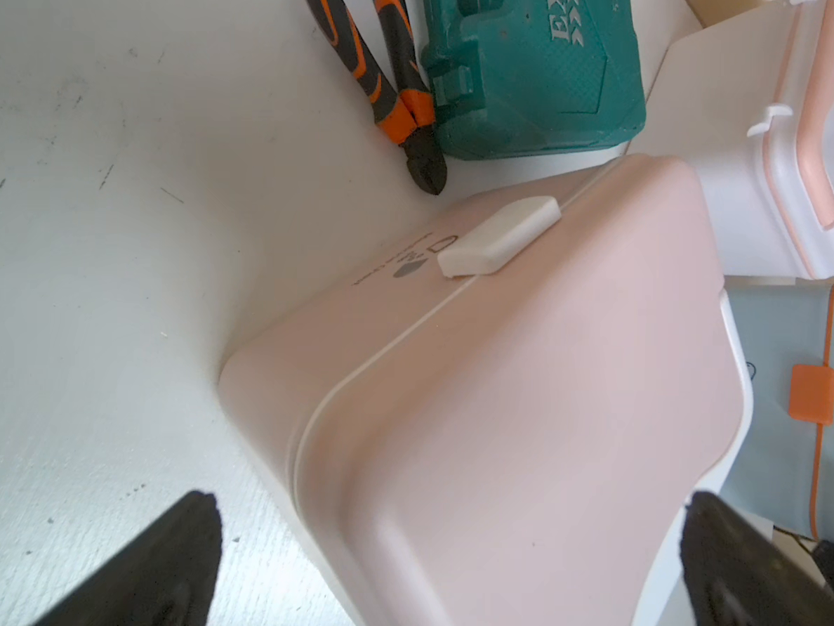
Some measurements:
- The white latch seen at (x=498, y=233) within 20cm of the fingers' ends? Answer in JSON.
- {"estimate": true}
